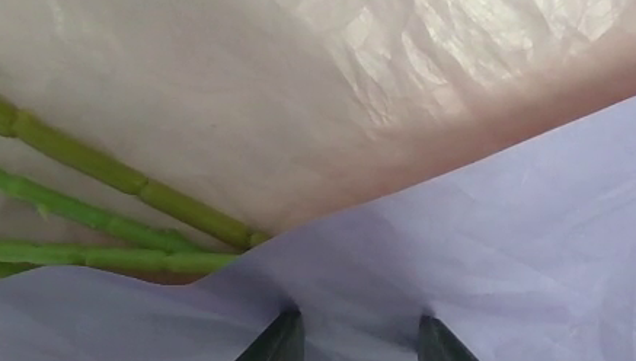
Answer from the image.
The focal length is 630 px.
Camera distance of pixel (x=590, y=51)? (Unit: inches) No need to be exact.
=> Looks like 5 in.
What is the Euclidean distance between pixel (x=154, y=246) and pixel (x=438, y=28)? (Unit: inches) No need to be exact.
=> I get 3 in.
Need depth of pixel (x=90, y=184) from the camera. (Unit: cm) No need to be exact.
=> 14 cm.
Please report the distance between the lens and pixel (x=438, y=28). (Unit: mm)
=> 130 mm.
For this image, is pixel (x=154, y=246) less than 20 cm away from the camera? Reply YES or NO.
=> YES.
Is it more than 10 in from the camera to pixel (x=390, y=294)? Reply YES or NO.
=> NO.
